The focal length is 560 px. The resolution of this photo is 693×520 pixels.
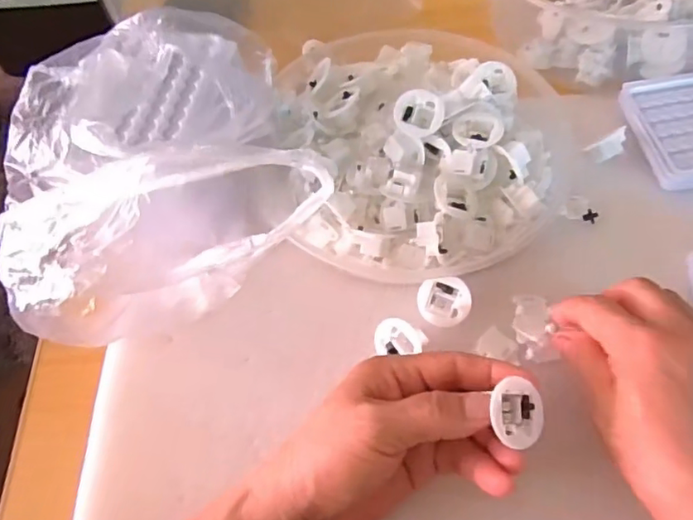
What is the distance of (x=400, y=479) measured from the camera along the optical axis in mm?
289

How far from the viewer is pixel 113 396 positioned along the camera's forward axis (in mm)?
336

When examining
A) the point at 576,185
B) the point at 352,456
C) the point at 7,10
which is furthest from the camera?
the point at 7,10

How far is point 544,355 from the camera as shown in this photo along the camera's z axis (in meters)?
0.341

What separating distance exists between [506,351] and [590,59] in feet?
0.854

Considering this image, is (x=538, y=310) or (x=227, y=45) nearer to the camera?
(x=538, y=310)

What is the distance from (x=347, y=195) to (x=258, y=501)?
190mm

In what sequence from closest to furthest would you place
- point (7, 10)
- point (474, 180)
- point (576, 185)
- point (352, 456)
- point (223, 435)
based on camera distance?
point (352, 456) → point (223, 435) → point (474, 180) → point (576, 185) → point (7, 10)

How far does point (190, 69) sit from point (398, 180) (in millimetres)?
141

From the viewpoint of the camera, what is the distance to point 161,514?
31.0 cm

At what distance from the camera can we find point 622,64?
1.505 ft

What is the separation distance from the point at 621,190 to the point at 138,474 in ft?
1.199

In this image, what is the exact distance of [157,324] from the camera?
36.2 cm

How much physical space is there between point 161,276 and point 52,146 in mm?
98

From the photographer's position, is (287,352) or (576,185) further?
(576,185)

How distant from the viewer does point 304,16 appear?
542mm

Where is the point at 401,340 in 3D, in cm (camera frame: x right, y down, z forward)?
(3.3, 4.9, 34.0)

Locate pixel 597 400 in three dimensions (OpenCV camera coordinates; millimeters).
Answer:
(127, 71, 285)

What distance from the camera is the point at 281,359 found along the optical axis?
36.0 cm

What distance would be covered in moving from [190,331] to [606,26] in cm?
40.1

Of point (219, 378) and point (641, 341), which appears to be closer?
point (641, 341)

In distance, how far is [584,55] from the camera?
45.6 centimetres

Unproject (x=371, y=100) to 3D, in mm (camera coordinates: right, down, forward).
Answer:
(19, -119, 421)
